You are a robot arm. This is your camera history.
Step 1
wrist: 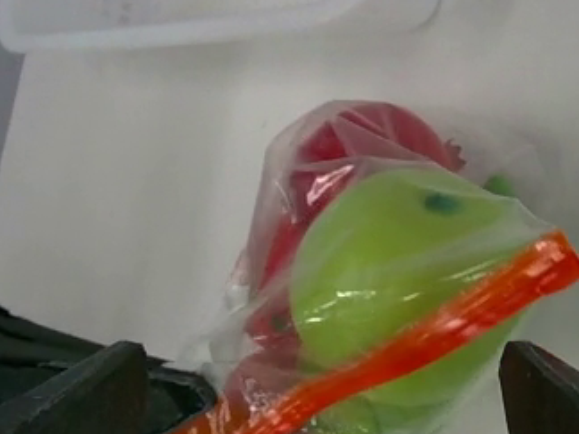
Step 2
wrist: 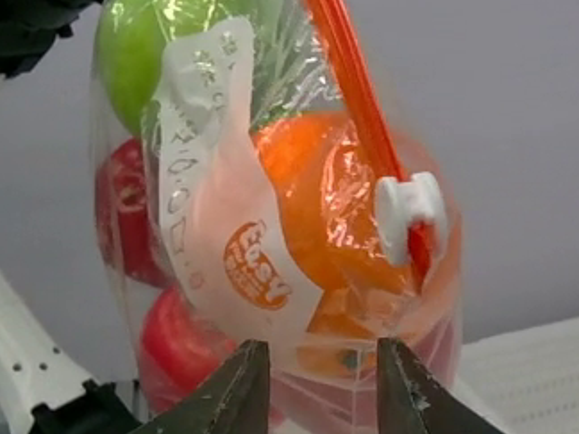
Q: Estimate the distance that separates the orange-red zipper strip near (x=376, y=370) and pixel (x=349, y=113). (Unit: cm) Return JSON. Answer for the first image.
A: {"answer_cm": 13.6}
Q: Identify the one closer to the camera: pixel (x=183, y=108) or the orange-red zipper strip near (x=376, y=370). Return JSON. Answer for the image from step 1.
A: {"answer": "orange-red zipper strip near (x=376, y=370)"}
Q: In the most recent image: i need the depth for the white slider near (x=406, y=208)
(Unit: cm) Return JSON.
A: {"answer_cm": 16.9}
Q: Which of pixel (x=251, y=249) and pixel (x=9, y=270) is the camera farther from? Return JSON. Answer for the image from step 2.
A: {"answer": "pixel (x=9, y=270)"}
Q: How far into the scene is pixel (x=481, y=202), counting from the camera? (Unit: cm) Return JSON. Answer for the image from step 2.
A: {"answer_cm": 93.5}
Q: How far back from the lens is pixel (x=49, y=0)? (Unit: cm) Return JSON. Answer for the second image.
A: {"answer_cm": 40.7}
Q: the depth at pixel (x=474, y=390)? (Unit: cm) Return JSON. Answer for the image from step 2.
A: {"answer_cm": 70.1}
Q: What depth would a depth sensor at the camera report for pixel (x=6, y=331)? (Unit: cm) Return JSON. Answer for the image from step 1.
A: {"answer_cm": 24.8}
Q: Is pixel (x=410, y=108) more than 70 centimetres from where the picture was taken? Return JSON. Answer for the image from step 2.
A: {"answer": true}
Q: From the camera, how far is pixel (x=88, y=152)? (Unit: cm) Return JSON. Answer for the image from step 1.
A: {"answer_cm": 61.9}
